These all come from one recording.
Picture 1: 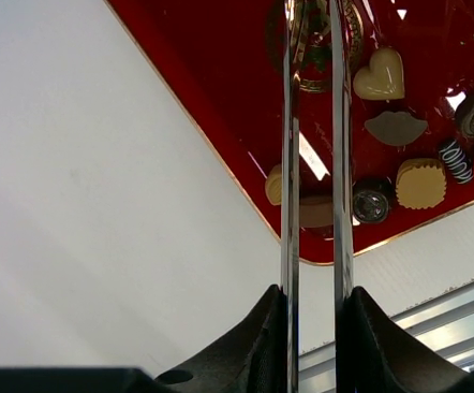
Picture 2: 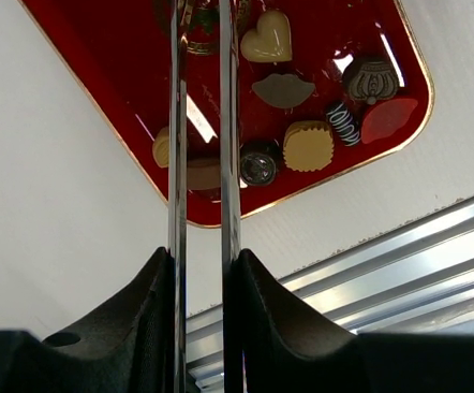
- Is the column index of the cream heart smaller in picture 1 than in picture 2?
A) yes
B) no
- B)
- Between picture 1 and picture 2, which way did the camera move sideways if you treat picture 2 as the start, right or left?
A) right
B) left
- B)
